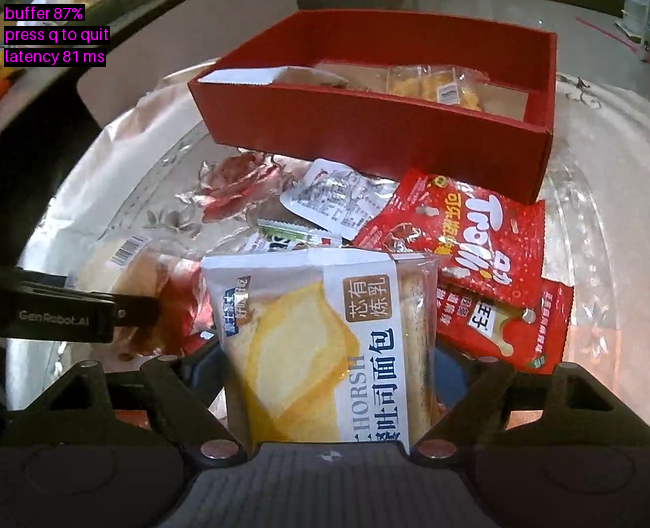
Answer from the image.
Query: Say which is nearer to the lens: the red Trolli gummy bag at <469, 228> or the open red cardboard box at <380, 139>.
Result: the red Trolli gummy bag
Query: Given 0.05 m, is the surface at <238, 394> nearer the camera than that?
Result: nope
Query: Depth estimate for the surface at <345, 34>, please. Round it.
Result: 0.34 m
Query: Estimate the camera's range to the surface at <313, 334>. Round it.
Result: 0.12 m
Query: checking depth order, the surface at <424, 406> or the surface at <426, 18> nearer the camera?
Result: the surface at <424, 406>
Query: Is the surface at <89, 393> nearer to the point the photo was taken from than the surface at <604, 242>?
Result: yep
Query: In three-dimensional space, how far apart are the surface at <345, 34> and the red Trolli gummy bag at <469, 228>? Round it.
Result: 0.28 m
